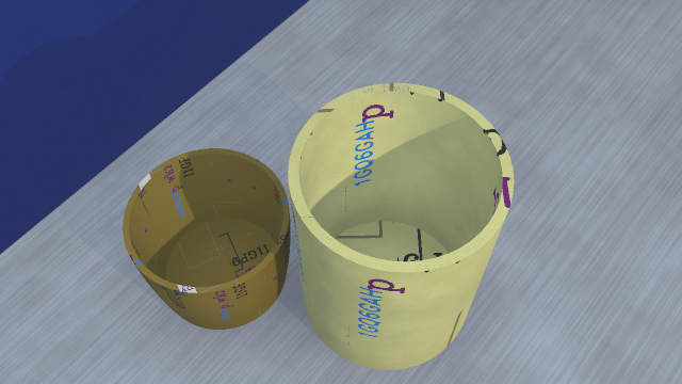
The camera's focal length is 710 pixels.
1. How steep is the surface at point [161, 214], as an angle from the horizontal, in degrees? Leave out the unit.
85
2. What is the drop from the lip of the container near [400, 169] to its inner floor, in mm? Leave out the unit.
119
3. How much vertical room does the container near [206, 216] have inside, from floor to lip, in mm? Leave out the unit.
60
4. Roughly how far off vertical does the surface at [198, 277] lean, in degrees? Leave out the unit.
90
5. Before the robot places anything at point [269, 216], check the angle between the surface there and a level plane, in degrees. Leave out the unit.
83
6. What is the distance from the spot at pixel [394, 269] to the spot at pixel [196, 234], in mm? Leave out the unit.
177
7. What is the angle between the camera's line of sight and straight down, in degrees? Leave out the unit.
32
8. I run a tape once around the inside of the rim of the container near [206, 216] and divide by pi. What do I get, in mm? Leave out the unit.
76
